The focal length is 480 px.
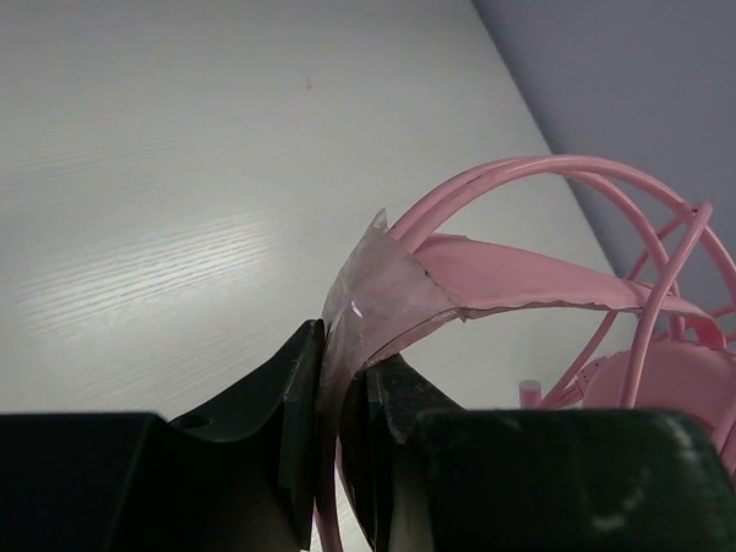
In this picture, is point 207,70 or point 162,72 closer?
point 162,72

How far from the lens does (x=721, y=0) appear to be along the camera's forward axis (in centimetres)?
63.5

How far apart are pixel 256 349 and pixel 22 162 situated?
22.0 centimetres

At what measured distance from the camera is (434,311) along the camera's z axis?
11.1 cm

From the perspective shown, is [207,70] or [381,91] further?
[381,91]

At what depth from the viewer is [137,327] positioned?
349mm

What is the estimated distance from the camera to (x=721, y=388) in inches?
6.65

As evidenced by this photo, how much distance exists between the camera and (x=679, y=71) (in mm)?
689

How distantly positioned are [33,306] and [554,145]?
0.802 m

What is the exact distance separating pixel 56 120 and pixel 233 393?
0.375m

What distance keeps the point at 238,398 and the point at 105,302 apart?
0.305 m

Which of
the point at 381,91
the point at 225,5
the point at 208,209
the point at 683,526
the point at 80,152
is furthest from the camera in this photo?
the point at 381,91

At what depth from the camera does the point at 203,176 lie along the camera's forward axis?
421 millimetres

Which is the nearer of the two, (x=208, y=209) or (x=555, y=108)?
(x=208, y=209)

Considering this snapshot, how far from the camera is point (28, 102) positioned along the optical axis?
0.355 meters

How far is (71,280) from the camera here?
13.12 inches

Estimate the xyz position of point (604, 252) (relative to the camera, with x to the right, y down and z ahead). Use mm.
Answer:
(408, -40, 828)

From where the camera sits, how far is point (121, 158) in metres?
0.383

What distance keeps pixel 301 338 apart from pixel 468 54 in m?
0.768

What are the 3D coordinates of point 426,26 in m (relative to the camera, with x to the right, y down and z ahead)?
(0.089, -0.379, 0.726)

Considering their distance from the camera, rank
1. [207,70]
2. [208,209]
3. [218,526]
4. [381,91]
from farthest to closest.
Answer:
[381,91]
[207,70]
[208,209]
[218,526]

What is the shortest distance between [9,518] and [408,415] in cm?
5.5

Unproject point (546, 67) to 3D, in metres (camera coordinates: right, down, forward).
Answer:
(0.303, -0.352, 0.811)
